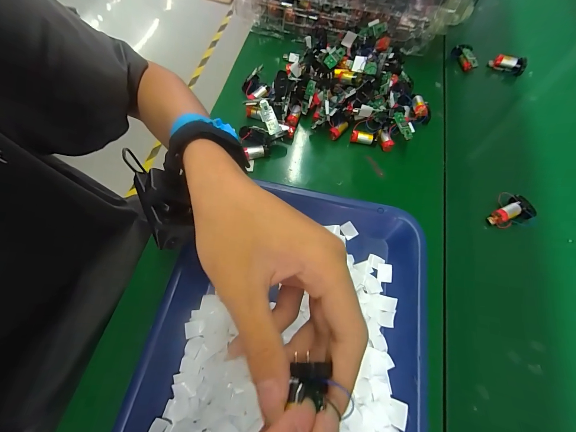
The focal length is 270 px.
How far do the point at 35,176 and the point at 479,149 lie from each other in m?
1.208

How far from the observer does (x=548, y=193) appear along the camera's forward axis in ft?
2.925

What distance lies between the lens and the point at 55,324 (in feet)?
0.845

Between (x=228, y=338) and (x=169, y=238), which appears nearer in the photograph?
(x=169, y=238)

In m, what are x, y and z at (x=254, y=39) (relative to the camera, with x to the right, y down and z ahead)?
(-0.057, -0.304, 0.463)

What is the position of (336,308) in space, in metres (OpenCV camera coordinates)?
(0.023, 0.044, 0.127)

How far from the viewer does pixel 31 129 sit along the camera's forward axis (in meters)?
0.207

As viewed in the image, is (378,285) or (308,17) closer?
(378,285)

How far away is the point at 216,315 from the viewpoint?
0.278 m

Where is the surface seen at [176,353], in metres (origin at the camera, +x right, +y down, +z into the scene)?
(-0.106, 0.131, 0.257)

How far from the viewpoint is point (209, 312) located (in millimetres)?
278

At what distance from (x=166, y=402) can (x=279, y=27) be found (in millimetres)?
527

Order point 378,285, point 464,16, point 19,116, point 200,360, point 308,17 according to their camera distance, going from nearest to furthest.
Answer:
1. point 19,116
2. point 200,360
3. point 378,285
4. point 308,17
5. point 464,16

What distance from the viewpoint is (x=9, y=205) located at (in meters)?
0.208

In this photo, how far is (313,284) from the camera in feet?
0.421

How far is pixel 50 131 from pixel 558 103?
119.7 centimetres

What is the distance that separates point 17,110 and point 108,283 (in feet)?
0.641

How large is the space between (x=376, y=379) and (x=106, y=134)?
1.194 feet

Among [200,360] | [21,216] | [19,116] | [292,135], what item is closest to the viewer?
[19,116]

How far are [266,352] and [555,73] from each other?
112.8 centimetres

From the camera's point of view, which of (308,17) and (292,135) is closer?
(292,135)

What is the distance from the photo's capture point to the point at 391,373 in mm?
259

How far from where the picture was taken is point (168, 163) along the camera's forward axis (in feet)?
0.634
